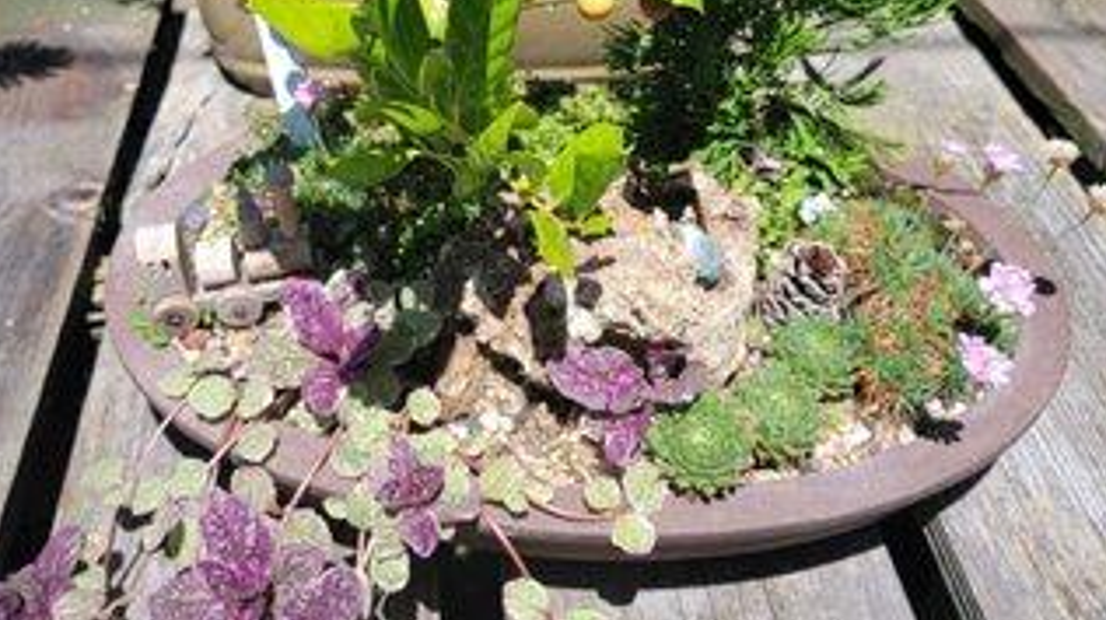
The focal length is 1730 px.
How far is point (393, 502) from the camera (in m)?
0.522
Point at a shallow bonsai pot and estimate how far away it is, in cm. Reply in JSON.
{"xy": [680, 516], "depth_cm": 52.4}
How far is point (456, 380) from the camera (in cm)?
56.6
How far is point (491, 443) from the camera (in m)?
0.549
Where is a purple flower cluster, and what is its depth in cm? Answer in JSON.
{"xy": [243, 614], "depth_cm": 50.0}
